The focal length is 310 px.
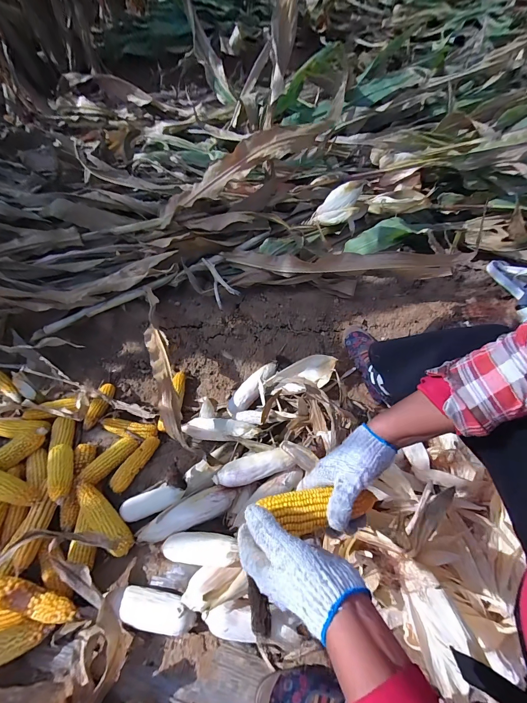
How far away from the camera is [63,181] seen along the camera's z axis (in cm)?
124.0

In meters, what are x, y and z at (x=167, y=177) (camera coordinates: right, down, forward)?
(-0.345, -0.630, 1.111)

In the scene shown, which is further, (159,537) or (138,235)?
(138,235)

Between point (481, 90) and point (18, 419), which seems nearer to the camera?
point (18, 419)

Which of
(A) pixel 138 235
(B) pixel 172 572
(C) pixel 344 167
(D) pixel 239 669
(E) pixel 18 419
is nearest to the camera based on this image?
(D) pixel 239 669

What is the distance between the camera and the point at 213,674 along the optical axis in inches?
21.96

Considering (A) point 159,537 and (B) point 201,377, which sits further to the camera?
(B) point 201,377

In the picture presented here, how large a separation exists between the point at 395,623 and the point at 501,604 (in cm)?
19.6

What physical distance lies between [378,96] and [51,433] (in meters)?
1.785

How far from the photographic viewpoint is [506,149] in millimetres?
1005

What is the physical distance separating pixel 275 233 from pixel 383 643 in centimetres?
103.9

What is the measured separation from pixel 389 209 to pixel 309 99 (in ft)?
4.788

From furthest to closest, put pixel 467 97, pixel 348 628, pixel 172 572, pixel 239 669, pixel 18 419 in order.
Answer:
1. pixel 467 97
2. pixel 18 419
3. pixel 172 572
4. pixel 239 669
5. pixel 348 628

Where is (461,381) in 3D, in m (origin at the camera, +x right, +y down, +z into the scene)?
(0.235, 0.036, 0.365)

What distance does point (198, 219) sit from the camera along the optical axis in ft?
3.354

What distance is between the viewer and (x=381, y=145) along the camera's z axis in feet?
3.591

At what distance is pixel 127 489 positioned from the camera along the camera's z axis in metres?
0.754

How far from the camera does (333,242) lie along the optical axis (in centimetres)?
108.9

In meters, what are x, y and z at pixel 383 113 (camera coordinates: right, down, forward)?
(0.507, -1.009, 1.304)

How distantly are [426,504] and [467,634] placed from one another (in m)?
0.201

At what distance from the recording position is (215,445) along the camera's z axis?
31.60 inches

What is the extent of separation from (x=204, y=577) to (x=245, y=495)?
0.167 meters

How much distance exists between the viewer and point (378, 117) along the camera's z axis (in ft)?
4.295
